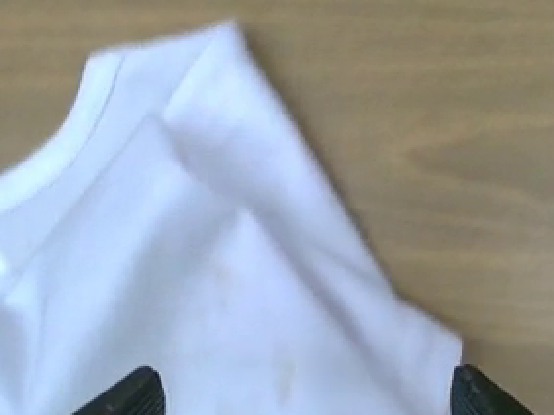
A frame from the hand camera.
For the spot at pixel <196, 206> and the spot at pixel <120, 100>, whose distance to the camera is larger? Use a full sentence.
Of the spot at pixel <196, 206> and the spot at pixel <120, 100>, the one farther from the camera is the spot at pixel <120, 100>.
need distance the spot at pixel <224, 269> to the spot at pixel <345, 194>
(in centimetres) Use a full sentence.
The 3D distance between the spot at pixel <224, 269> and the spot at pixel <345, 194> comes to 5.7cm.
How much distance separates the camera from the spot at pixel <145, 265> (centimetres)? Use a full sentence.
The spot at pixel <145, 265> appears at a camera distance of 23.1cm.
Say the depth of the spot at pixel <224, 269>. (in centimetres) Use a full sentence.
Looking through the camera, the spot at pixel <224, 269> is about 23.4cm away.
